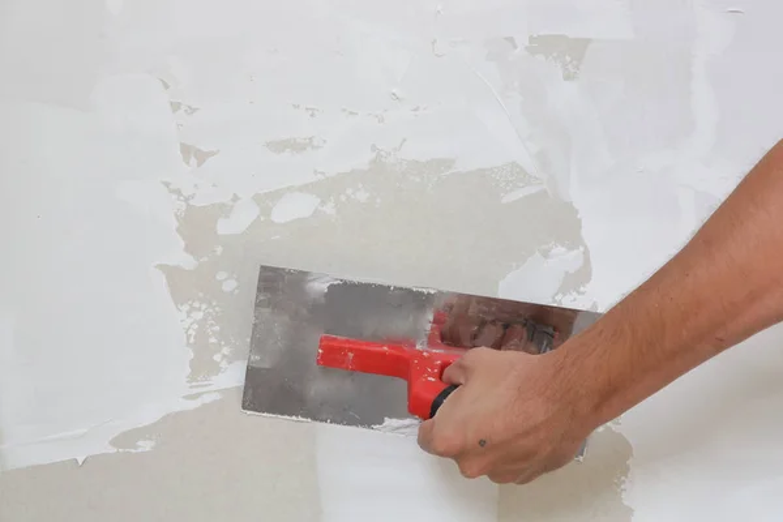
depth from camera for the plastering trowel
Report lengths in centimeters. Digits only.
82.5
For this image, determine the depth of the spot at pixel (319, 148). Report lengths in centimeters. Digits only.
88.3
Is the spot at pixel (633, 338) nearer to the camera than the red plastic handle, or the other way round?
spot at pixel (633, 338)
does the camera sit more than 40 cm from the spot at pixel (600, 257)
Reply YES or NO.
YES
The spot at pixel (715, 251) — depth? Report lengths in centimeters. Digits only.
65.3
